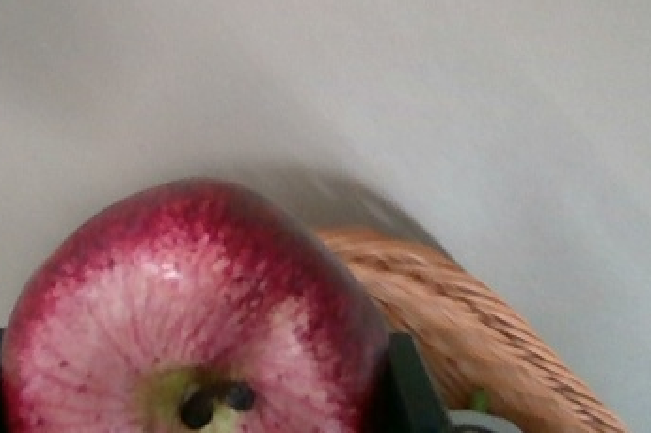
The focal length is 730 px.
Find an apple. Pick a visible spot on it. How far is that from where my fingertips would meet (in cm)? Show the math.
Where the fingertips would meet: at (202, 385), depth ~ 16.4 cm
Apple: at (194, 351), depth ~ 11.6 cm
Forward = object depth - fingertip depth = 11.6 - 16.4 = -4.8 cm
Right of the fingertips ~ 0.2 cm
Down from the fingertips ~ -2.4 cm
Distance = sqrt(forward**2 + right**2 + down**2) = sqrt((-4.8)**2 + 0.2**2 + (-2.4)**2) = 5.4 cm
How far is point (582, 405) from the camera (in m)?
0.343
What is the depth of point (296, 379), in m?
0.118
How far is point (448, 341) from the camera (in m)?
0.360
